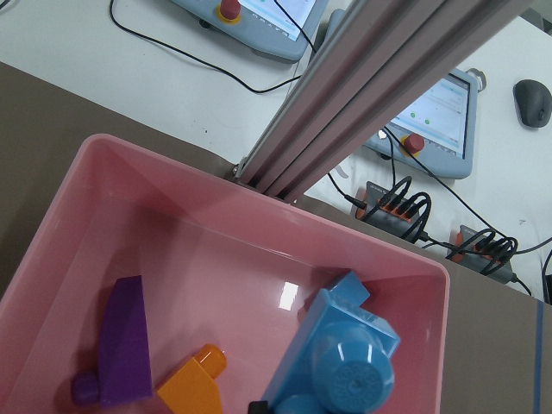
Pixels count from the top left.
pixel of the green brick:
not in the image
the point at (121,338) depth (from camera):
31.7 cm
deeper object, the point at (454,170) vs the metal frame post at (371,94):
the point at (454,170)
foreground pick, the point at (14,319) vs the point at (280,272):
the point at (14,319)
